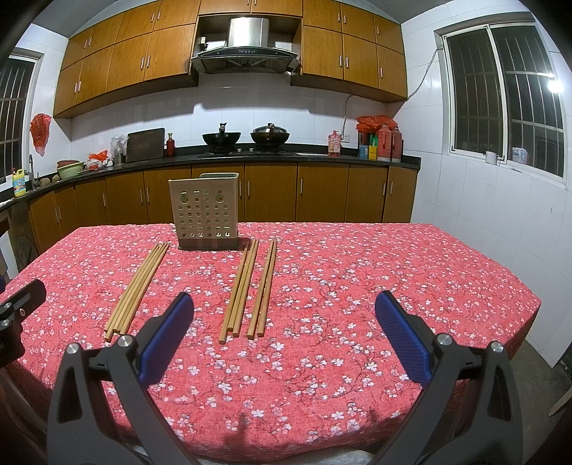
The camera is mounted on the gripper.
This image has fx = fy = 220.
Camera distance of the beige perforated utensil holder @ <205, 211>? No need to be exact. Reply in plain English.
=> It's 394 millimetres away.
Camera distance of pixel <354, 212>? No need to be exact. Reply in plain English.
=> It's 1750 millimetres away.
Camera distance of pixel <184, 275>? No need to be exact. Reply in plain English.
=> It's 328 millimetres away.
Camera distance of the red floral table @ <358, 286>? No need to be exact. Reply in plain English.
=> It's 323 millimetres away.
